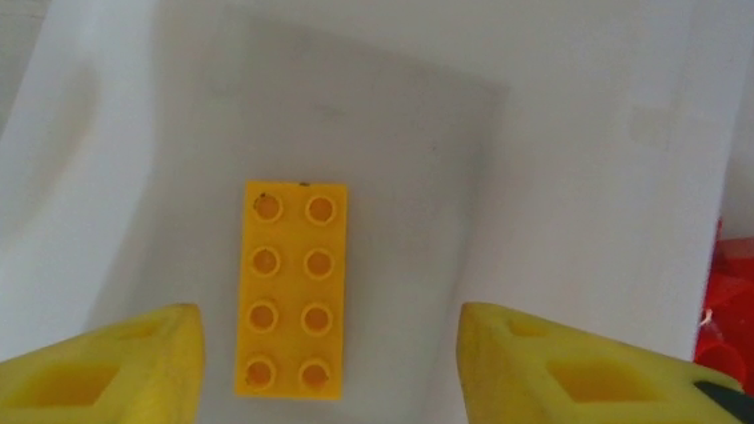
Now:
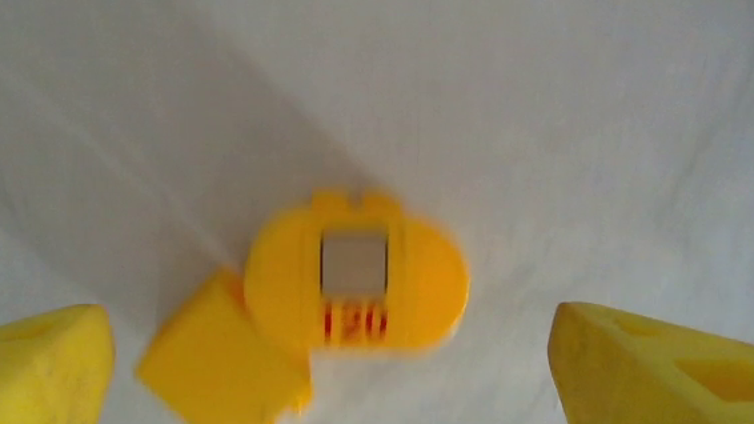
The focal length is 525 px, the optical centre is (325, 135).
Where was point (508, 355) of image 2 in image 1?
out of view
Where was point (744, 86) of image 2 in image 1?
out of view
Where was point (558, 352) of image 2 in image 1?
on the gripper
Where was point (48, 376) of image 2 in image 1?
on the gripper
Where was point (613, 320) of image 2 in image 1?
on the gripper
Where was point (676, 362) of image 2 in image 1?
on the gripper
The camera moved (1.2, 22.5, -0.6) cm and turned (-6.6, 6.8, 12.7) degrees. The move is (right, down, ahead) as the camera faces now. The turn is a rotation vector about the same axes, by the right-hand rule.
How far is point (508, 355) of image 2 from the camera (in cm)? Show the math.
Same point in image 1: out of view, so can't triangulate
Depth by eye ≈ 18.1 cm
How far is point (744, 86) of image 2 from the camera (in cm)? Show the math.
Same point in image 1: out of view, so can't triangulate
Depth by eye ≈ 19.2 cm
